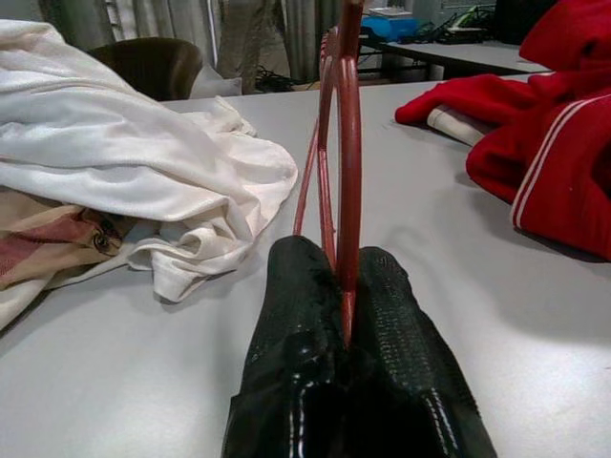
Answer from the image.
The surface at (x=377, y=236) or the surface at (x=27, y=355): which one is farther away from the camera?
The surface at (x=377, y=236)
Distance of the surface at (x=142, y=418) from the lens? No need to be exact.
16 centimeters
How far does the camera sit from the surface at (x=238, y=186)? No need to be exact.
29 centimeters
The surface at (x=465, y=329): less than 30 centimeters from camera? Reply YES or NO.
YES
How far does the surface at (x=93, y=418) lie from the point of view of this shot? No need to be exact.
16 centimeters
What distance is the surface at (x=591, y=132) from the camera at? No need to be exact.
22 centimeters
How distant is the surface at (x=591, y=132) from the surface at (x=238, y=186)? No need to be exact.
22 centimeters
